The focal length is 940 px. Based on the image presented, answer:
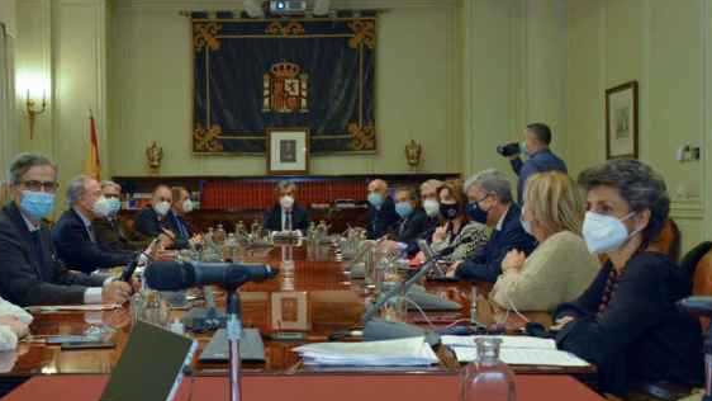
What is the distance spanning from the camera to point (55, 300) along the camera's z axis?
3.70 metres

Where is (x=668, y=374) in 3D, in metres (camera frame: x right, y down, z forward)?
(0.85, 0.48, 2.64)

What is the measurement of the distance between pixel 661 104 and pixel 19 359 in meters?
6.09

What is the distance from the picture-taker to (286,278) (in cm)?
420

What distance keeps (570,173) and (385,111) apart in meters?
2.58

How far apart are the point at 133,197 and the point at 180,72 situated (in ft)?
5.29

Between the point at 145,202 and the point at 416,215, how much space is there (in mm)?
3023

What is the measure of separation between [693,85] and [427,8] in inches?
195

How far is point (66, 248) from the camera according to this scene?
5953mm

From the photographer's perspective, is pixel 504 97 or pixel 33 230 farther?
pixel 504 97

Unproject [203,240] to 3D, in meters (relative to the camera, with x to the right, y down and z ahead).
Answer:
(-1.02, 0.27, 6.19)

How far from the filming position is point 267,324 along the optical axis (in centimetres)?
274

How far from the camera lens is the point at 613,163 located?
2886 millimetres

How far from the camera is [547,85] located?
9.92 m

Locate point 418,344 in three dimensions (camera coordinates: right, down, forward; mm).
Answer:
(148, 342, 2242)

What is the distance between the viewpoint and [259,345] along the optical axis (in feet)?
7.53

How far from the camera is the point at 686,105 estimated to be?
688 cm

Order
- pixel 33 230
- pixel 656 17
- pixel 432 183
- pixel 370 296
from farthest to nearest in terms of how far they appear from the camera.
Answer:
pixel 432 183
pixel 656 17
pixel 33 230
pixel 370 296

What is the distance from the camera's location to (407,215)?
8.45 metres

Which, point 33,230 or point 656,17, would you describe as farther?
point 656,17

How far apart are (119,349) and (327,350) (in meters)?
0.53

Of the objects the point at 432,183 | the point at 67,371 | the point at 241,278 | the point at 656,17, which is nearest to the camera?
the point at 241,278

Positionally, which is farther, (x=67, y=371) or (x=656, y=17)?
(x=656, y=17)
